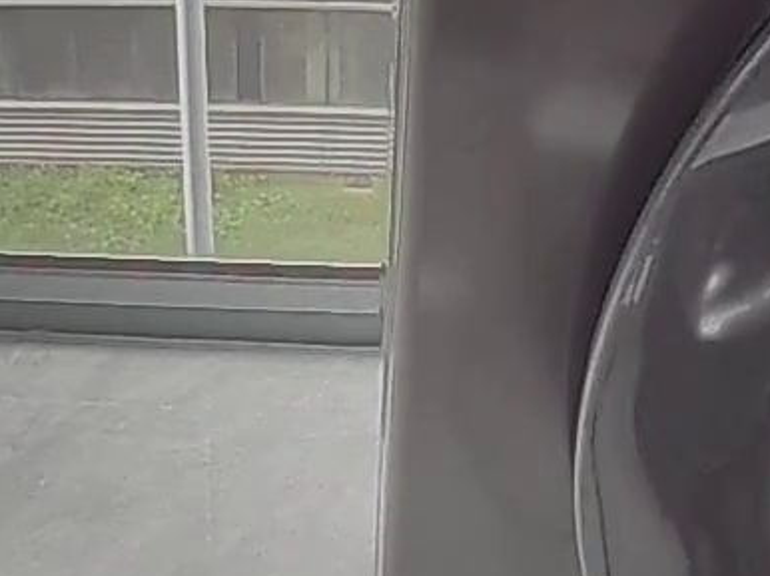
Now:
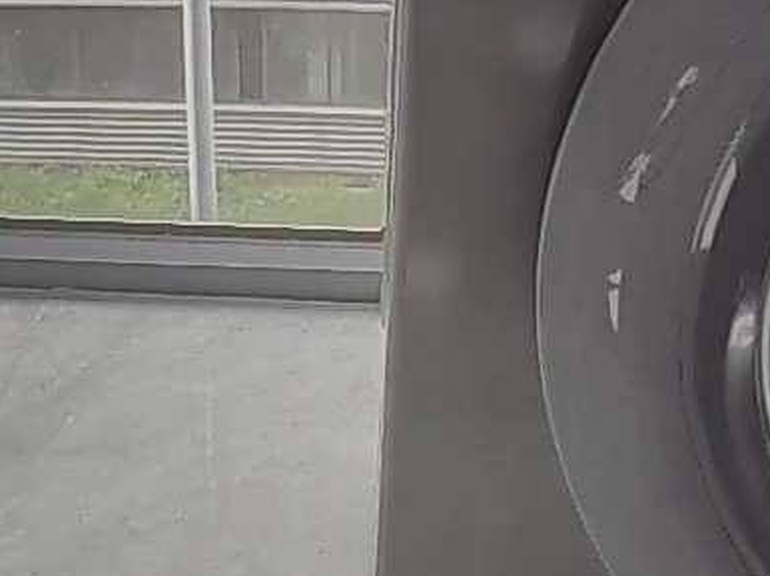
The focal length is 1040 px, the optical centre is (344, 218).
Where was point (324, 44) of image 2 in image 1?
[324, 44]
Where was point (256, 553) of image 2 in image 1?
out of view
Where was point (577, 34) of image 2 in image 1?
[632, 127]
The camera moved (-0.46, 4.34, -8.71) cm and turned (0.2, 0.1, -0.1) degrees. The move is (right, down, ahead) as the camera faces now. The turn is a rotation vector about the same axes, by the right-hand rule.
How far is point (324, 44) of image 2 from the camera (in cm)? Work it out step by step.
Same point in image 1: (324, 44)
Lens distortion: small
With the camera's turn undone = (324, 44) rotated by (-0.2, -0.1, 0.1) degrees = (322, 48)
Parallax in y = 48 - 44 = 4 px, too small to triangulate
Depth ~ 114.4 cm
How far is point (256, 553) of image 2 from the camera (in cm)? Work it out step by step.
Same point in image 1: out of view, so can't triangulate
Depth ~ 85.4 cm
